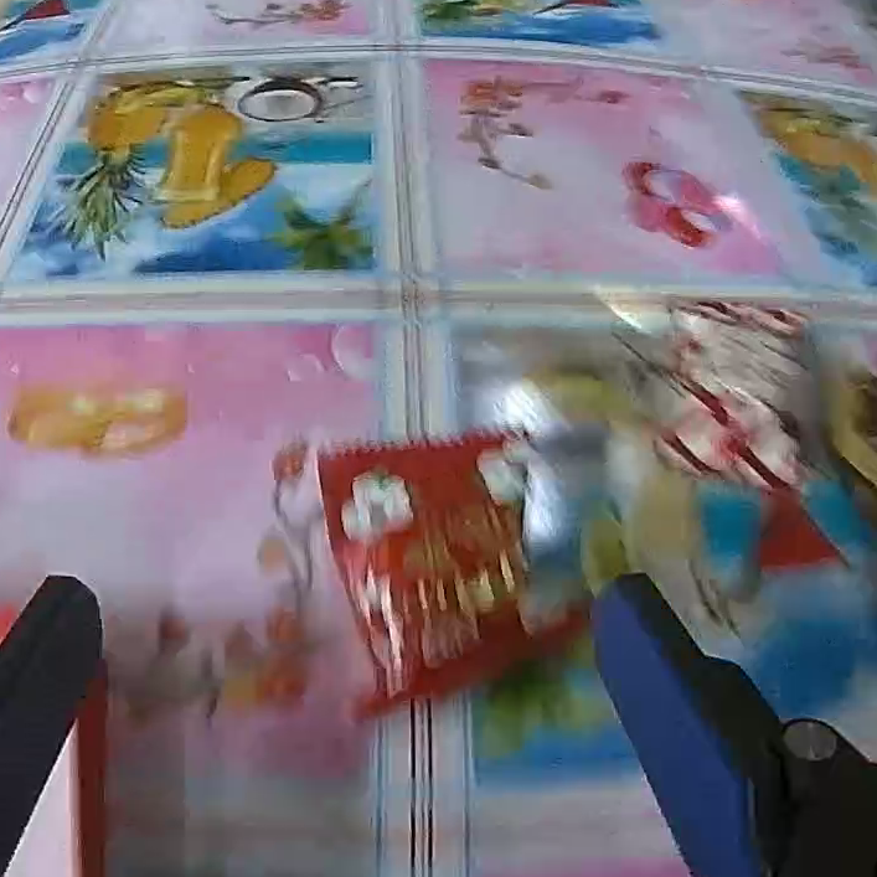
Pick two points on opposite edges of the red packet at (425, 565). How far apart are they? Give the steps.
True size ~ 4.3 cm
Endpoints: (341, 584), (523, 545)
Apparent size = sqrt((523 - 341)**2 + (584 - 545)**2) = 186 px
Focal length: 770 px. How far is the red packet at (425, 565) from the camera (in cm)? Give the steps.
Distance = focal length * true size / apparent size = 770 * 4.3 / 186 = 17.8 cm
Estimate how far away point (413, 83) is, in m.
0.303
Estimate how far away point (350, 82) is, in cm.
30.3
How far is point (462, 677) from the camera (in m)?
0.154
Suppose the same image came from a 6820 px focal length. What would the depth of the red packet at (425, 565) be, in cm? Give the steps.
Distance = focal length * true size / apparent size = 6820 * 4.3 / 186 = 157.7 cm
